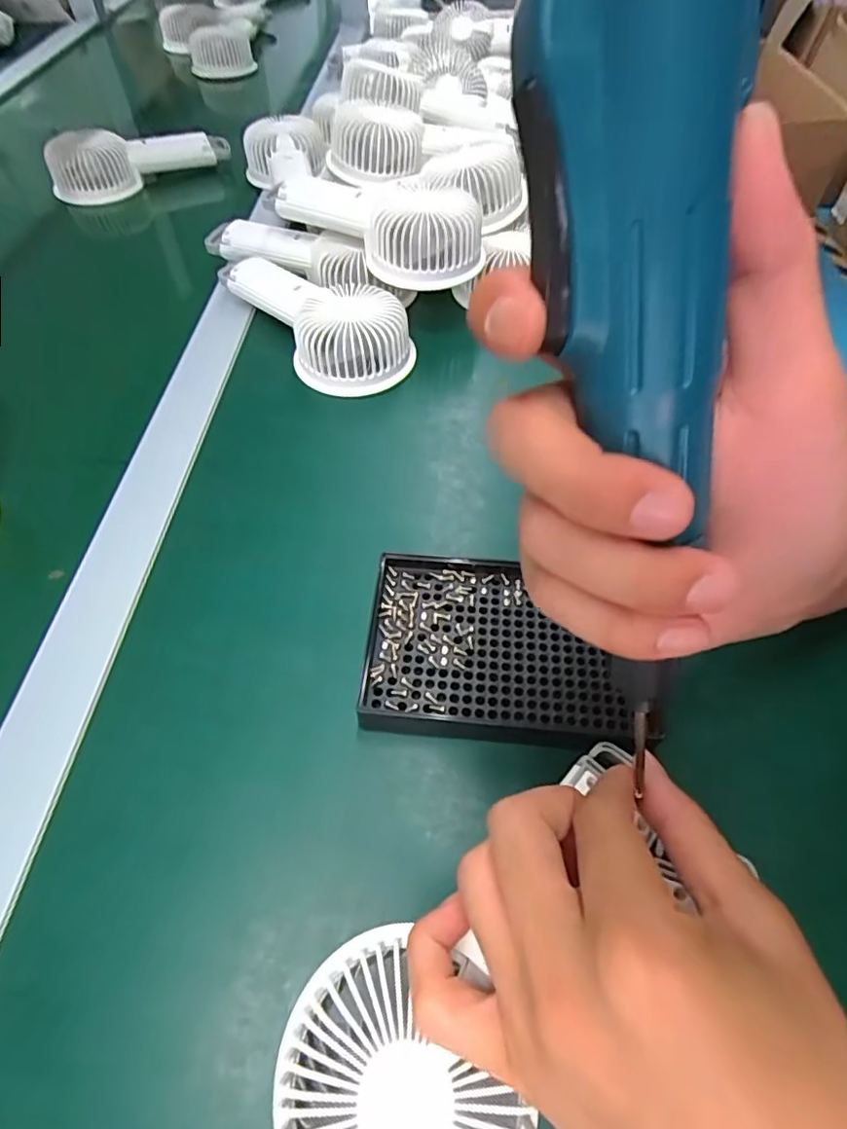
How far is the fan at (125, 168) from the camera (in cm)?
59.6
